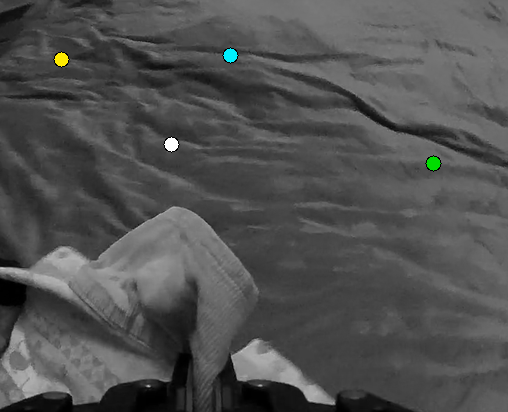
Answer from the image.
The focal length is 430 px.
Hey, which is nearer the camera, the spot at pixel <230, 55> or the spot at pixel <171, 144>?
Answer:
spot at pixel <171, 144>
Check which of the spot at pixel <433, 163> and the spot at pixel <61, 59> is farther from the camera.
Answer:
spot at pixel <61, 59>
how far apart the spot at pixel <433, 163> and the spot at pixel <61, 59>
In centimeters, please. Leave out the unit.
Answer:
65.4
